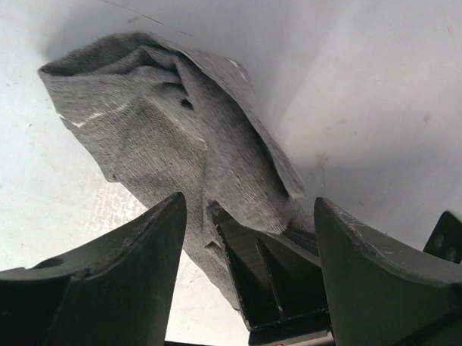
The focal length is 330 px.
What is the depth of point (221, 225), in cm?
20.2
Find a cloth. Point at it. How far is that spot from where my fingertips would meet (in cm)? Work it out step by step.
Where the fingertips would meet: at (246, 205), depth ≈ 14.9 cm
Cloth: at (151, 98), depth ≈ 16.3 cm
Ahead = object depth - fingertip depth = 16.3 - 14.9 = 1.4 cm
Right of the fingertips ≈ -4.8 cm
Down from the fingertips ≈ -5.2 cm
Total distance = √(ahead² + right² + down²) = √(1.4² + (-4.8)² + (-5.2)²) = 7.2 cm
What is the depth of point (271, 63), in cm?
17.5
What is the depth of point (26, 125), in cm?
18.1
